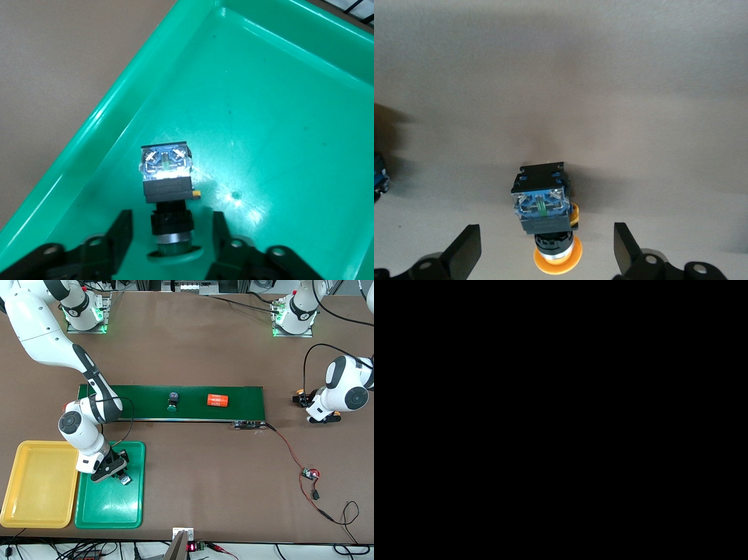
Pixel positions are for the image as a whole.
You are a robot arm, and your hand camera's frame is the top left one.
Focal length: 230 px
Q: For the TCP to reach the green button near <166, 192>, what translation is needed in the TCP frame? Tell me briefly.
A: Should be 4 millimeters left, 27 millimeters up and 10 millimeters back.
